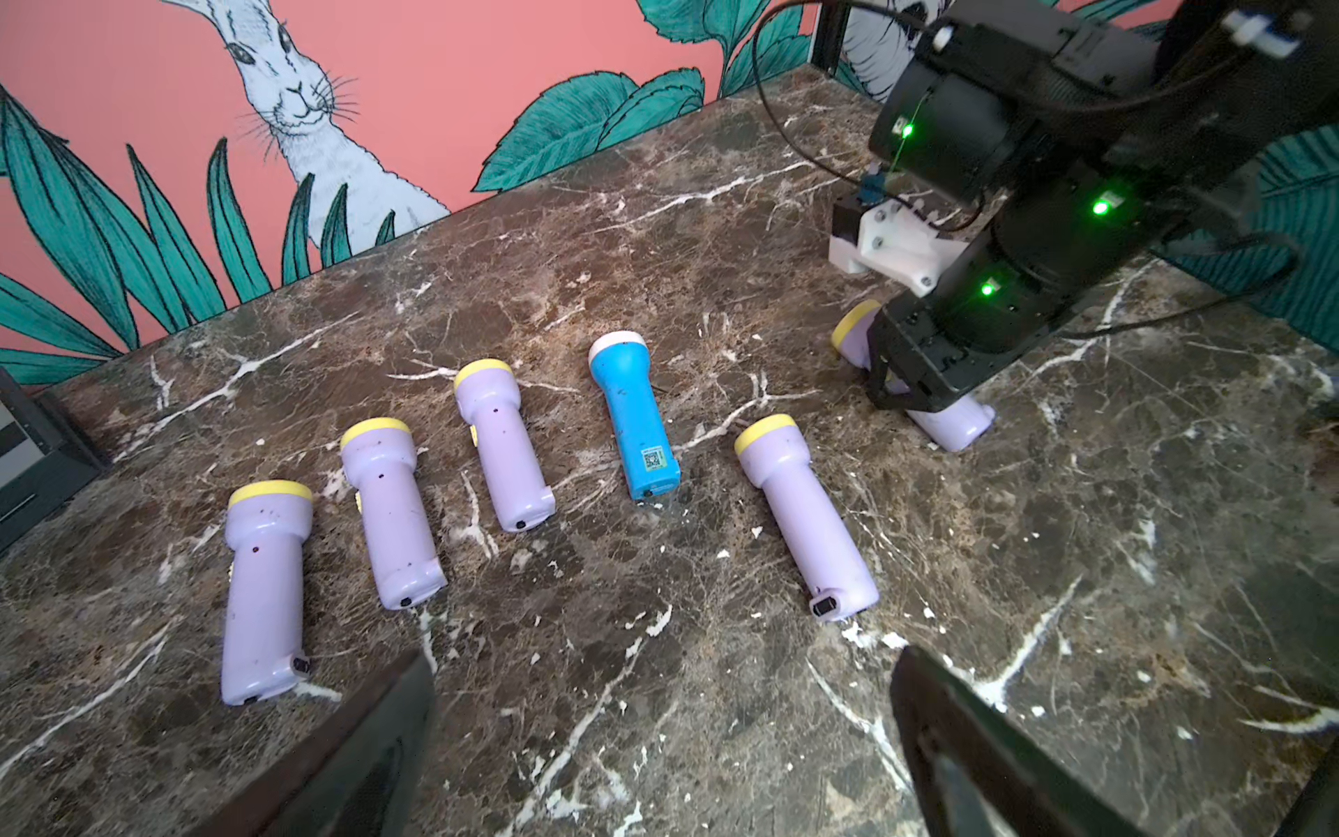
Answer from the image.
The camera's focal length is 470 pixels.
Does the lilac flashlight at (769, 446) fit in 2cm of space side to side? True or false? false
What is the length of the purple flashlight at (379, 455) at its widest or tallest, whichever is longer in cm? Maybe 12.5cm.
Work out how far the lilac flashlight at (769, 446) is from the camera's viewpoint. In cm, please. I'd estimate 31.0cm.
